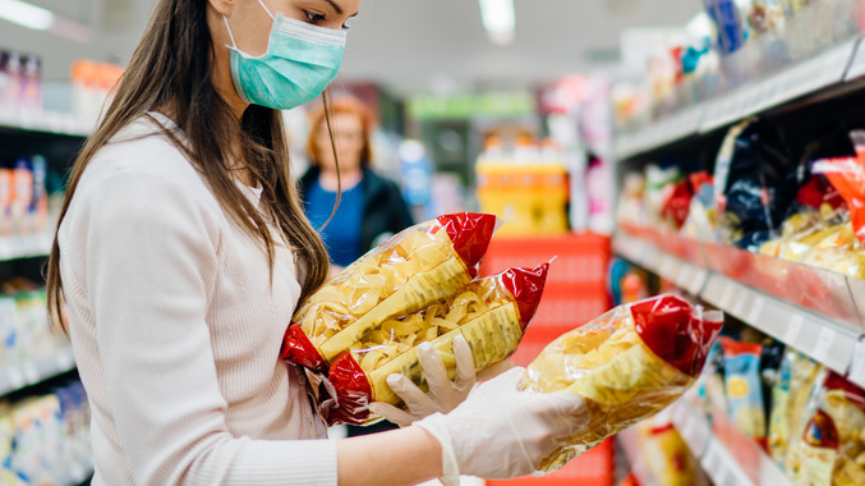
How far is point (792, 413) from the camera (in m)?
1.619
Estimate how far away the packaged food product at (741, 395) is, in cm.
179.7
